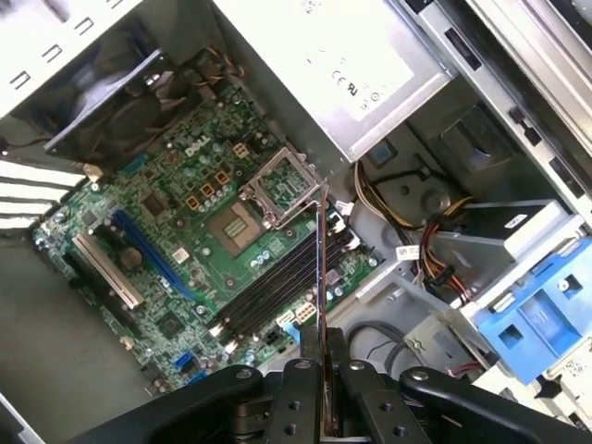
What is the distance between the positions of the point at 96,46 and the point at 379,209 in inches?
10.21

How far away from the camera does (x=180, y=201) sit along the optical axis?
0.350 meters

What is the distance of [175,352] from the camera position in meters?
0.355

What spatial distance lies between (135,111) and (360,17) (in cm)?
15.5

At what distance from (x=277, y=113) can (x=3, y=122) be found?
18.3 centimetres

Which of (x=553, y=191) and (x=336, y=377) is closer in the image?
(x=336, y=377)

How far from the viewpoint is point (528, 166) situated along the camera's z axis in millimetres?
213

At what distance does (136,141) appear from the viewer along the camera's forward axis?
281 mm

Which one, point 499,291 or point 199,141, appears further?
point 199,141

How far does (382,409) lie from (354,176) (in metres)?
0.267

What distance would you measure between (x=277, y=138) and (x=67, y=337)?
254mm

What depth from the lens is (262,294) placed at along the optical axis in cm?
34.8

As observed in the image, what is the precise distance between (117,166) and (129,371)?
7.54 inches

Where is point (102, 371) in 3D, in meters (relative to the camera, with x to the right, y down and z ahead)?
(-0.168, 0.125, 0.312)

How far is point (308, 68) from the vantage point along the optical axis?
0.681 ft

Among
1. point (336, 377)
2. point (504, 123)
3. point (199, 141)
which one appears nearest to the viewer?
point (336, 377)

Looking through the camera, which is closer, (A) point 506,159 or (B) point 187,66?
(A) point 506,159

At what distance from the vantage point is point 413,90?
20.8 centimetres

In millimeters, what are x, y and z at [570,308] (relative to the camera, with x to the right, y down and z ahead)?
(152, 46, 201)

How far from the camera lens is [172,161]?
348 mm

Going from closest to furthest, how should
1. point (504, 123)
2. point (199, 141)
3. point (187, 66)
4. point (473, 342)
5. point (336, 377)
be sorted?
point (336, 377) < point (504, 123) < point (473, 342) < point (187, 66) < point (199, 141)

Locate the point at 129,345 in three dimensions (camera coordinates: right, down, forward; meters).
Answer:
(-0.161, 0.115, 0.350)

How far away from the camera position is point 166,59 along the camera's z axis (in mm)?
216
